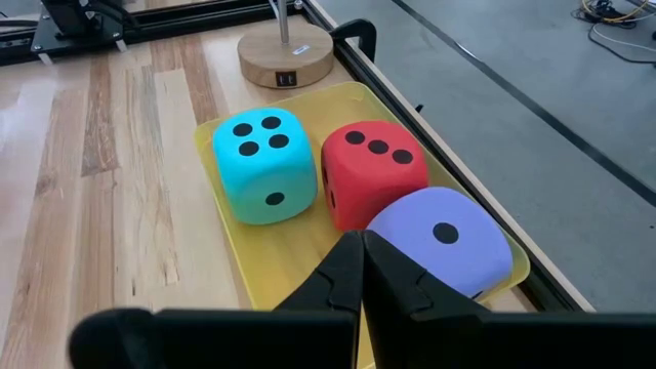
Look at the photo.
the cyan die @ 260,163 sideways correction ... Left 66mm.
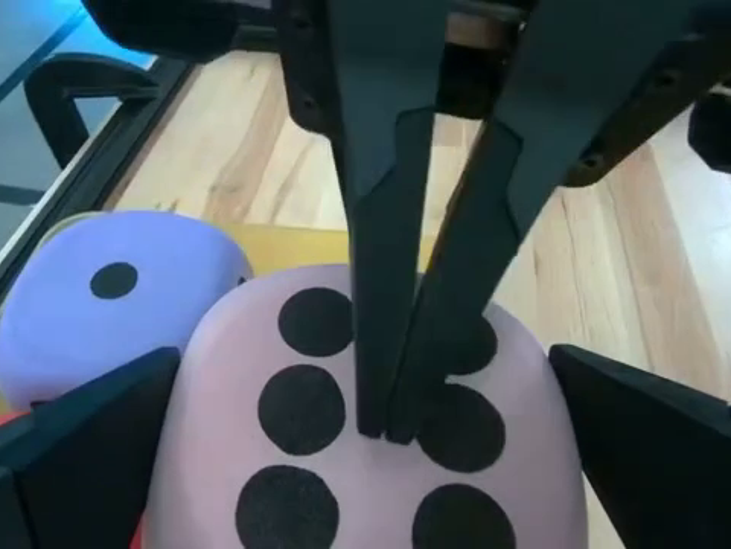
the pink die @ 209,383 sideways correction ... Left 32mm.
